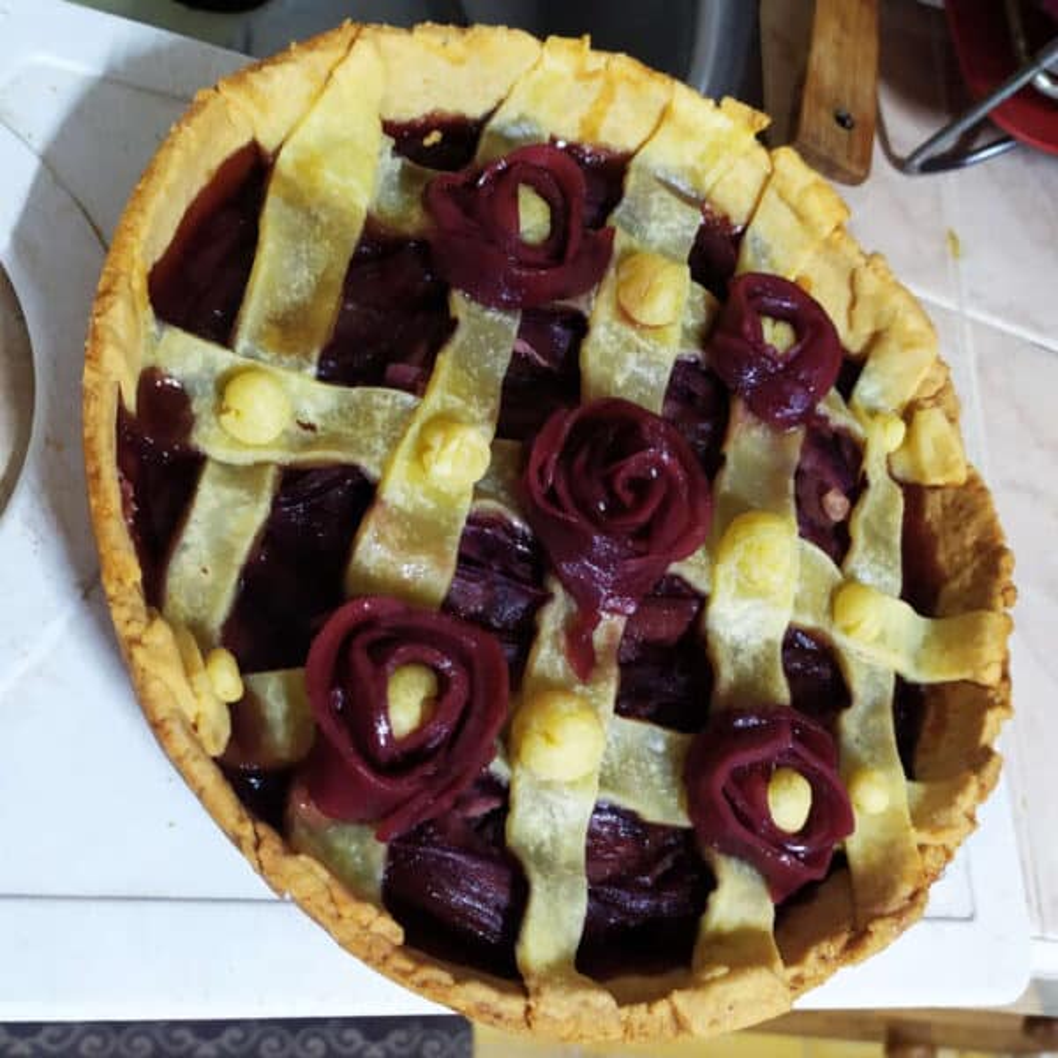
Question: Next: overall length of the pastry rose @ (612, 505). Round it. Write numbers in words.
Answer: three inches

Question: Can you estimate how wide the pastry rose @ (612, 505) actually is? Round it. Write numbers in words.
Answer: two inches

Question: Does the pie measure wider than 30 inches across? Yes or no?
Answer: no

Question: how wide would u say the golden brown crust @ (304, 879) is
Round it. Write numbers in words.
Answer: ten inches

